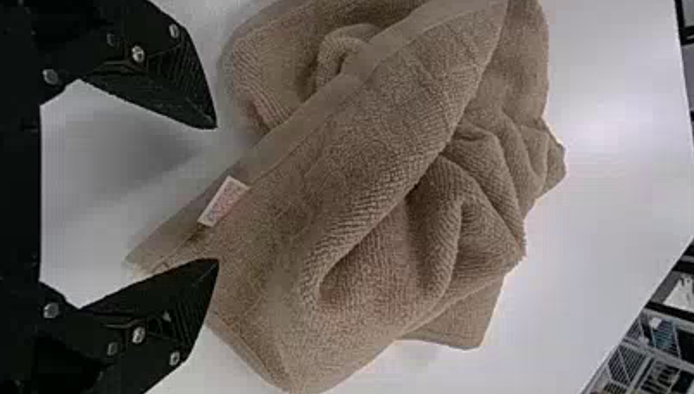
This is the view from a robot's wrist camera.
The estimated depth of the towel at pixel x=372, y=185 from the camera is 16 cm.
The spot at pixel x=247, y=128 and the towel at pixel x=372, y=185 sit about 8 cm from each other.
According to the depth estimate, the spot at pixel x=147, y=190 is 19 cm from the camera.
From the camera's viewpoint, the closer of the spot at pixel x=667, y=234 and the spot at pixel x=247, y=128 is the spot at pixel x=247, y=128.
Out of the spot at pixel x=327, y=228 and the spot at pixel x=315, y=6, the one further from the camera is the spot at pixel x=315, y=6.
